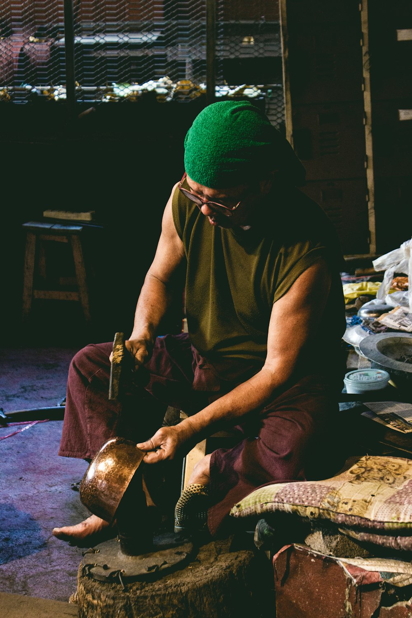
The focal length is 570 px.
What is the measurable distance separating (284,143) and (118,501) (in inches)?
54.1

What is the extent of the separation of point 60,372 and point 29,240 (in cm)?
157

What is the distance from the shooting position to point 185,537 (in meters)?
2.15

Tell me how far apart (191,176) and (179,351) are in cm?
88

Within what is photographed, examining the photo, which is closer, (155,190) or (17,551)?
(17,551)

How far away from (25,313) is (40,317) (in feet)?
0.91

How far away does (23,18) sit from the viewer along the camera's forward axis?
586 cm

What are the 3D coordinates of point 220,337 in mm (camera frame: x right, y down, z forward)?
(59, 118, 2350)

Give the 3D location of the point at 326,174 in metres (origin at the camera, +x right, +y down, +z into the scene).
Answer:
(1.16, -1.30, 5.51)

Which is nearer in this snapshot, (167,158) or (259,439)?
(259,439)

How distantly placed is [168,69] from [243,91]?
795 millimetres

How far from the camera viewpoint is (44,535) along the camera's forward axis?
260cm

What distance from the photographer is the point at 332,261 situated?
2.14 metres

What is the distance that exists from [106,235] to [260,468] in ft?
14.5

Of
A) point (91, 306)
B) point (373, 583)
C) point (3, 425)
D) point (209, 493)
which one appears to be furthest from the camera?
point (91, 306)

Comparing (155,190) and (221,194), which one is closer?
(221,194)

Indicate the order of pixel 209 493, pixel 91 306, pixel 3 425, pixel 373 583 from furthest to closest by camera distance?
pixel 91 306 > pixel 3 425 > pixel 209 493 > pixel 373 583

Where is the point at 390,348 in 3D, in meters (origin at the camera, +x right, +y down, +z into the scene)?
(1.01, 0.22, 3.12)

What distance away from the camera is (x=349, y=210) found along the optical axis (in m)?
5.57

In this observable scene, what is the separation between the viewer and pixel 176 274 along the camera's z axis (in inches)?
104

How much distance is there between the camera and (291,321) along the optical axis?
2055 millimetres

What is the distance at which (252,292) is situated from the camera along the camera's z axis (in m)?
2.20

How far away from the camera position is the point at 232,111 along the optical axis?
79.0 inches
